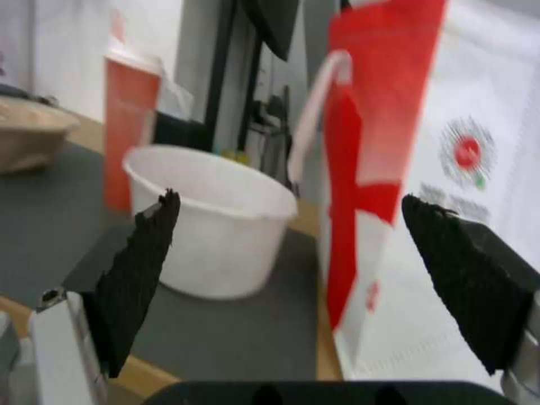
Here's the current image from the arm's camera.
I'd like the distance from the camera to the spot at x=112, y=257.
Approximately 8.1 centimeters
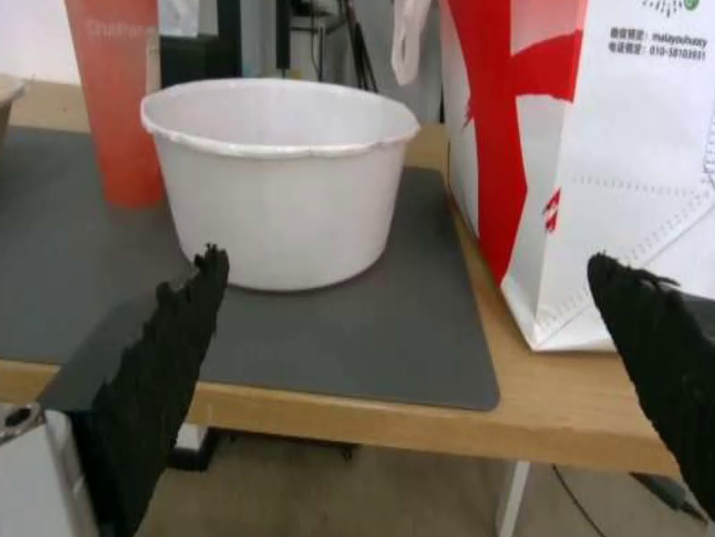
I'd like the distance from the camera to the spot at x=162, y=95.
Approximately 39.8 centimeters
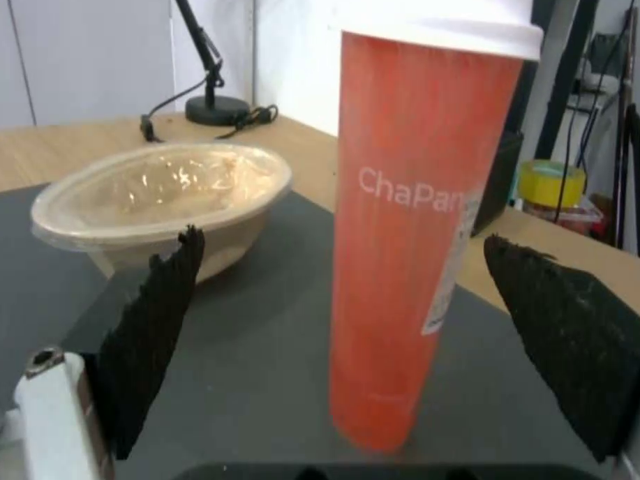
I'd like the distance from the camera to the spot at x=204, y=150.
Approximately 36.1 centimeters
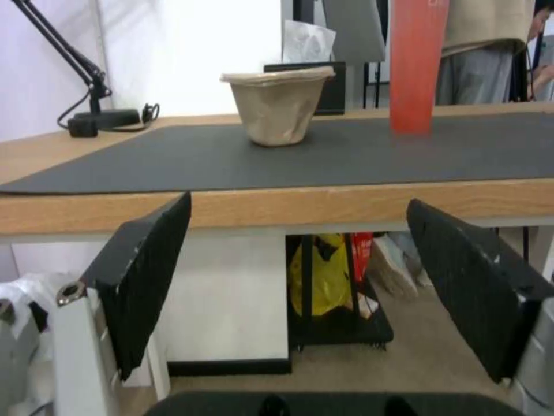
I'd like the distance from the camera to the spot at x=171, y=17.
Approximately 80.6 centimeters
